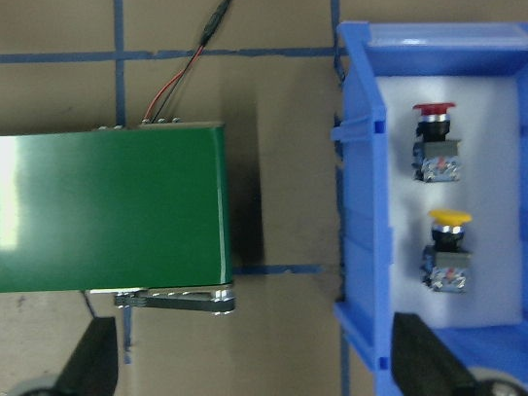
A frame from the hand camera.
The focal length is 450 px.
The red button near x=433, y=109 — how much sideways and how much up or down to line up?
Right by 18.9 centimetres, then up by 8.1 centimetres.

Measure the sideways offset of the yellow button near x=448, y=217 from the jaws.
Right by 20.4 centimetres.

Give the depth of the red button near x=433, y=109 relative to the camera.
42.9 centimetres.

How far past the fingertips, in the pointing direction, is the yellow button near x=448, y=217?
26.9 centimetres.

